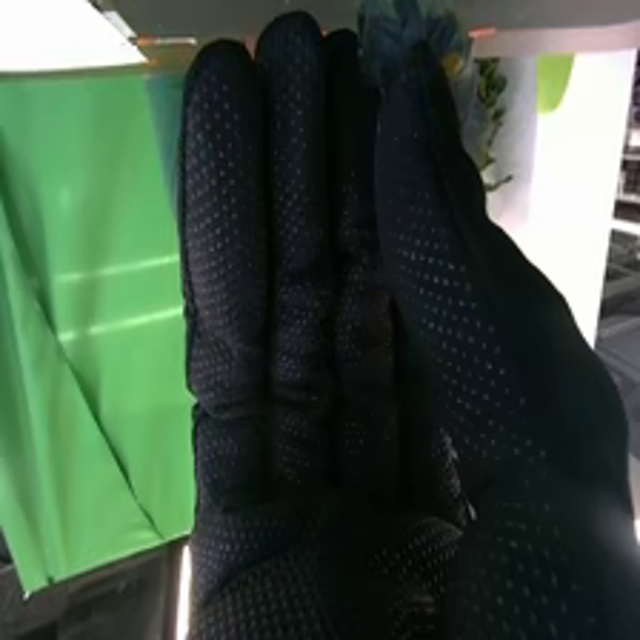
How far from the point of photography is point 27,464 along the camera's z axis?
118.7 centimetres

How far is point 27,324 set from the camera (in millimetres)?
1139

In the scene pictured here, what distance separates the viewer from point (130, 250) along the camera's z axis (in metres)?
1.193

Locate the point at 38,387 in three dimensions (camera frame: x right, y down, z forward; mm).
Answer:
(-1036, 142, 1166)

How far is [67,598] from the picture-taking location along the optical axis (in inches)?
81.11

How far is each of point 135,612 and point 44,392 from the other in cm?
127.4

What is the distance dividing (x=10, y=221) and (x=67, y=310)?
23.4cm

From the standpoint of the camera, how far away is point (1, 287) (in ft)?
3.663

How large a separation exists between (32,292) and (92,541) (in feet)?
1.856

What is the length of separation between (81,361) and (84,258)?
21.5 cm

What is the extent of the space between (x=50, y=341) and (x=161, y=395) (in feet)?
1.269

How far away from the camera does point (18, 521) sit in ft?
3.862

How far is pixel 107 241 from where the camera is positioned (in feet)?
3.821

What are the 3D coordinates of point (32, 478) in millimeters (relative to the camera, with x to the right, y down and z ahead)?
(-1081, 337, 1193)

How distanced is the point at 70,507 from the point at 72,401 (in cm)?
22.8

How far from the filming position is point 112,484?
1239 mm

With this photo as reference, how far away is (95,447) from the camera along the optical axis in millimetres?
1209

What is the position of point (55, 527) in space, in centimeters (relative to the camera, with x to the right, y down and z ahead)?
(-100.0, 44.1, 119.7)
